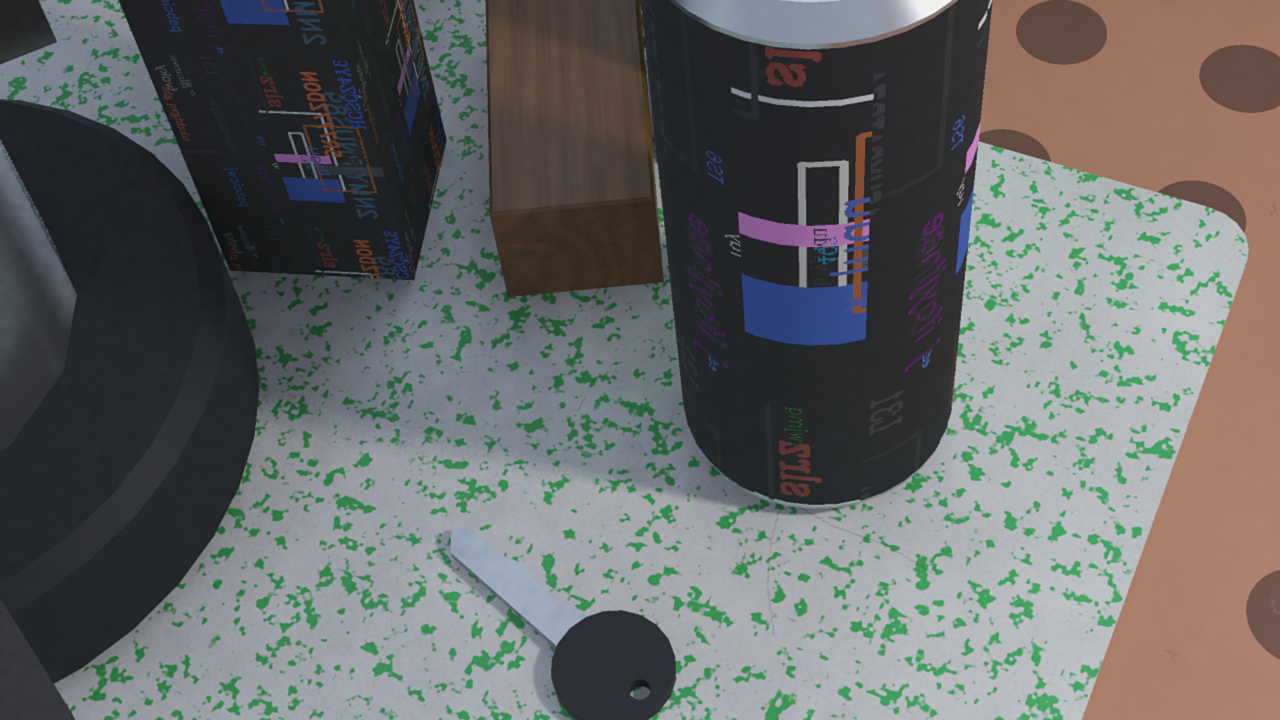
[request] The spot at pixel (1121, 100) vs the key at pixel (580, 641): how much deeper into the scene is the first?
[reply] Around 7.2 centimetres
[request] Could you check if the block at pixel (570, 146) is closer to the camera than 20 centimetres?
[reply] No
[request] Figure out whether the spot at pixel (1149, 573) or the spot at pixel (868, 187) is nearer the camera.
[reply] The spot at pixel (868, 187)
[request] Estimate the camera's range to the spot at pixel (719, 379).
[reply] Around 34.7 centimetres
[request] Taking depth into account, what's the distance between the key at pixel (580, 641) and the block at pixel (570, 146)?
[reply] Around 10.2 centimetres
